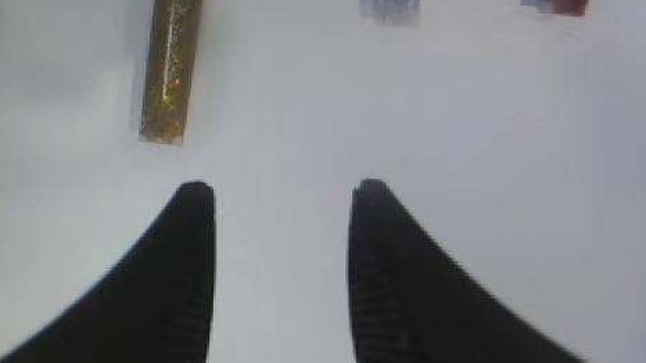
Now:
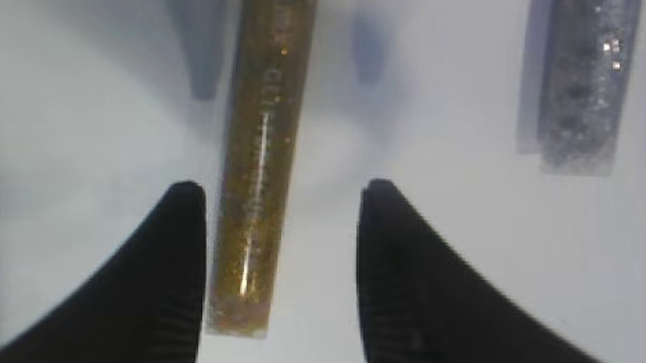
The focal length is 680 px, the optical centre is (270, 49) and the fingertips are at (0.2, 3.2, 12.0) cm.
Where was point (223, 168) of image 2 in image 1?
[154, 4]
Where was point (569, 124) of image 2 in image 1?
out of view
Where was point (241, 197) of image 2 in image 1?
[165, 24]
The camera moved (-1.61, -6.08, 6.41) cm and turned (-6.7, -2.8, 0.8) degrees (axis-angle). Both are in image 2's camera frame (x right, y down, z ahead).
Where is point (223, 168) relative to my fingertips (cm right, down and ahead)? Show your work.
In image 1: (154, 4)
Lens distortion: small
With the camera's turn undone = (154, 4) rotated by (6.7, 2.8, -0.8) degrees = (185, -75)
Parallax in y = -75 - 168 = -243 px
Pixels from centre = -75 - 49 = -124 px
Depth = (focal length × move down - pixels from centre × move ahead) / parallax = (680 × (-6.08) - (-124) × 6.41) / (-243) = (-4134.4 - (-794.84)) / (-243) = -3339.56 / (-243) = 13.7 cm
Right of the camera = (x - centre x) × depth / focal length = (223 - 270) × 13.7 / 680 = -0.9 cm
Down from the camera = (y - centre y) × depth / focal length = (168 - 49) × 13.7 / 680 = 2.4 cm
From the fingertips = (right, down, depth) - fingertips = (-0.9, 2.4, 13.7) - (0.2, 3.2, 12.0) = (-1.1, -0.8, 1.7) cm
Between the fingers? no
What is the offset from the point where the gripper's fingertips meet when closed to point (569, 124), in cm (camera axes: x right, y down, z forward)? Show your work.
In image 1: out of view, so can't triangulate
Depth ≈ 14.2 cm
Right of the camera = (x - centre x) × depth / focal length = (569 - 270) × 14.2 / 680 = 6.2 cm
Down from the camera = (y - centre y) × depth / focal length = (124 - 49) × 14.2 / 680 = 1.6 cm
From the fingertips = (right, down, depth) - fingertips = (6.2, 1.6, 14.2) - (0.2, 3.2, 12.0) = (6.0, -1.6, 2.2) cm
Between the fingers? no
